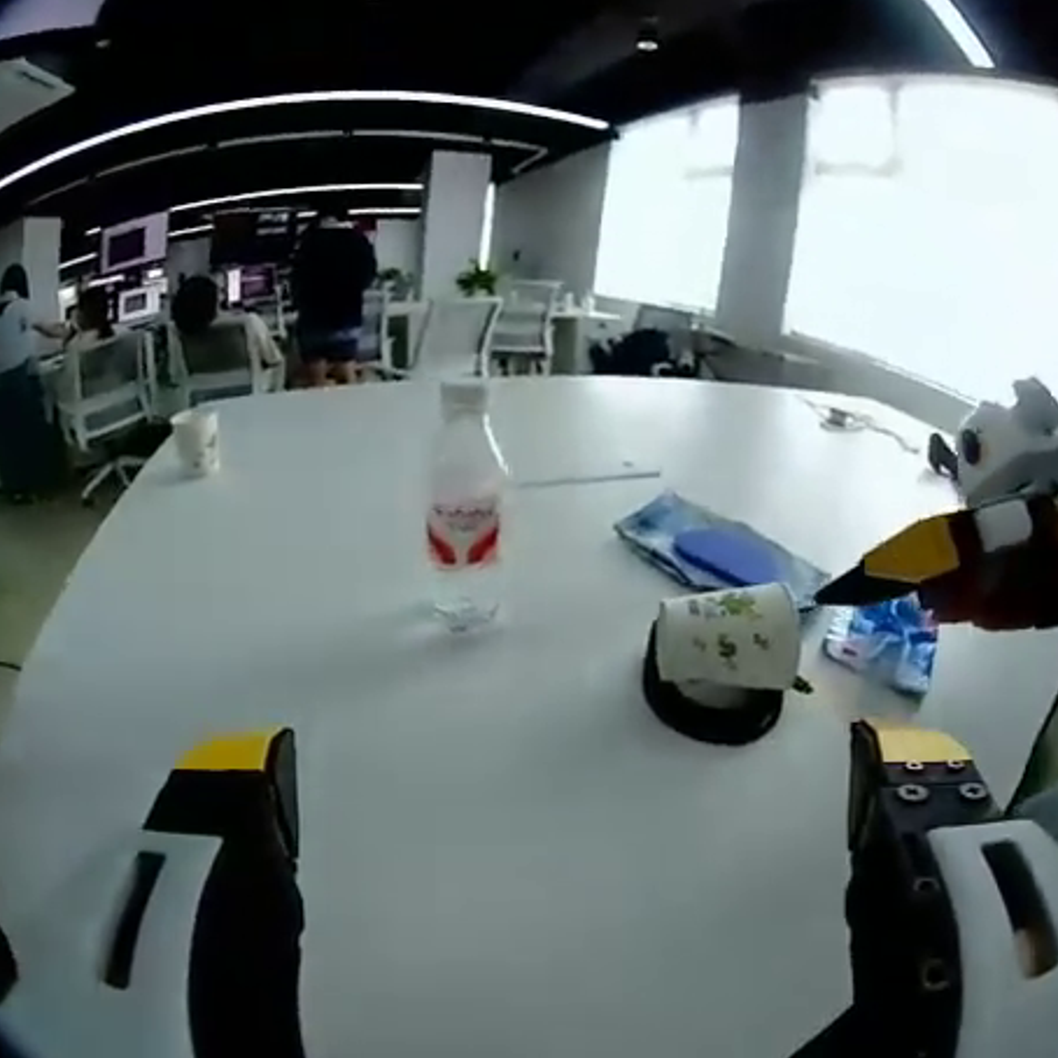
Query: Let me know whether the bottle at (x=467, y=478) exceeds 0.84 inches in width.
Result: Yes
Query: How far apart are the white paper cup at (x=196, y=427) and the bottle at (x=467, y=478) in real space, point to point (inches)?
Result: 18.6
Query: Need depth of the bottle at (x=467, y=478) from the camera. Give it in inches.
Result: 11.5
